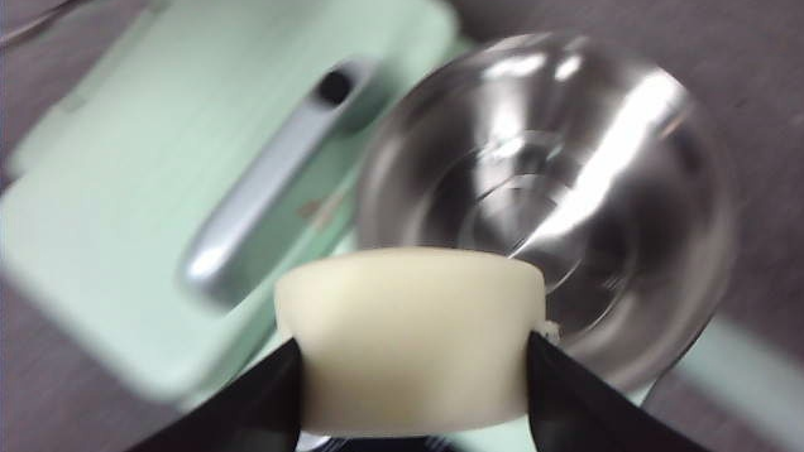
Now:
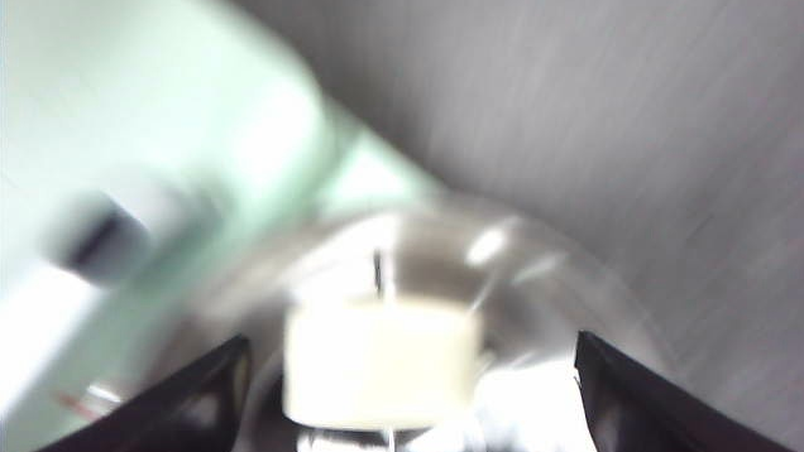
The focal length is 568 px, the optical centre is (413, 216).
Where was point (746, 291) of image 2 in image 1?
[779, 151]
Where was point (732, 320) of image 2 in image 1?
[769, 174]
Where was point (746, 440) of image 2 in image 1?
on the gripper
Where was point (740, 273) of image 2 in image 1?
[772, 138]
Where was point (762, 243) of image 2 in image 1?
[789, 114]
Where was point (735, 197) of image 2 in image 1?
[763, 82]
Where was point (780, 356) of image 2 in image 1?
out of view
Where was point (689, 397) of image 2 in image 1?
on the gripper
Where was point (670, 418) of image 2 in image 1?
on the gripper
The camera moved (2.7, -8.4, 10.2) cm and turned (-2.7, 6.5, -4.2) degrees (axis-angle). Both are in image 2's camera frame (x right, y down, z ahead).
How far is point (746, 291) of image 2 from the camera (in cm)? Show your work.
Match in image 1: (779, 151)
Lens distortion: small
Corrected for the turn = (779, 151) rotated by (2.7, -6.5, 4.2) degrees = (700, 152)
Parallax in y = 152 − 291 = -139 px
Pixels from centre = 152 − 216 = -64 px
Depth = (focal length × move down − pixels from centre × move ahead) / parallax = (568 × (-8.4) − (-64) × 10.2) / (-139) = (-4771.2 − (-652.8)) / (-139) = -4118.4 / (-139) = 29.6 cm
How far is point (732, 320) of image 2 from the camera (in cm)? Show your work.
Match in image 1: (769, 174)
Lens distortion: small
Corrected for the turn = (769, 174) rotated by (2.7, -6.5, 4.2) degrees = (689, 173)
Parallax in y = 173 − 320 = -147 px
Pixels from centre = 173 − 216 = -43 px
Depth = (focal length × move down − pixels from centre × move ahead) / parallax = (568 × (-8.4) − (-43) × 10.2) / (-147) = (-4771.2 − (-438.6)) / (-147) = -4332.6 / (-147) = 29.5 cm
